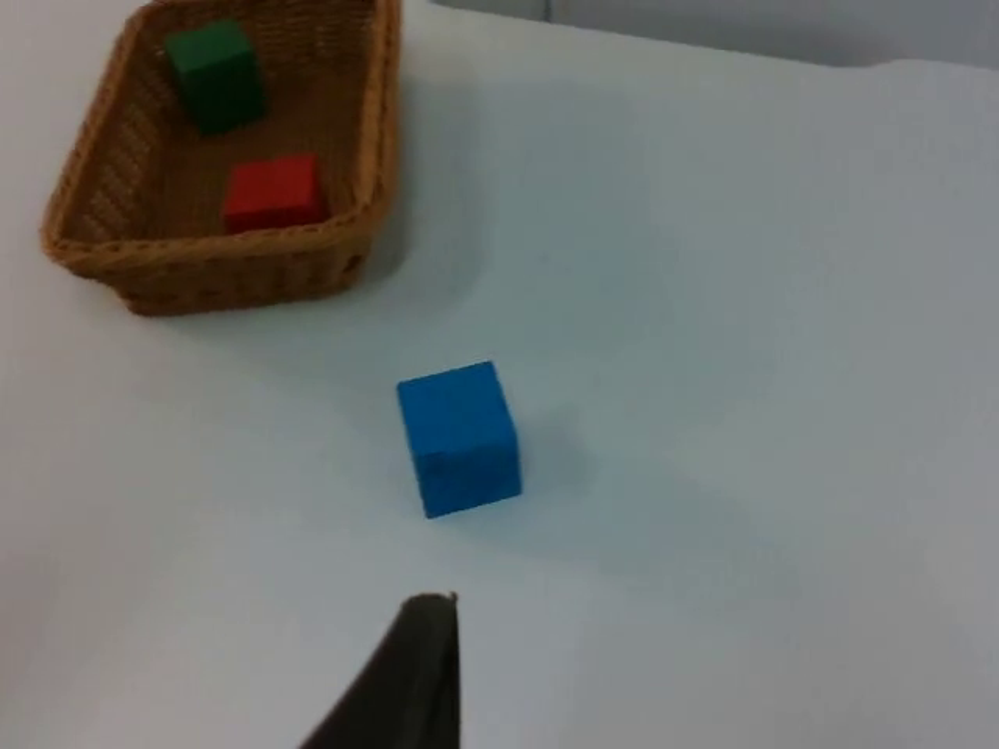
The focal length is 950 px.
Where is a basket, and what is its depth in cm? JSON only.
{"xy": [133, 217], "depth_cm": 60.1}
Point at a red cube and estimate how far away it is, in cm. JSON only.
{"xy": [275, 194], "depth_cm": 53.3}
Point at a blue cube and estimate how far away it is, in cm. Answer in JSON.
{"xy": [456, 414], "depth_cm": 44.2}
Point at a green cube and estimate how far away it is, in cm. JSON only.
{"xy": [213, 58], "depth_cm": 63.4}
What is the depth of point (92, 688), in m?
0.42
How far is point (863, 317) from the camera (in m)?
0.53
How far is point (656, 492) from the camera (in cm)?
46.4
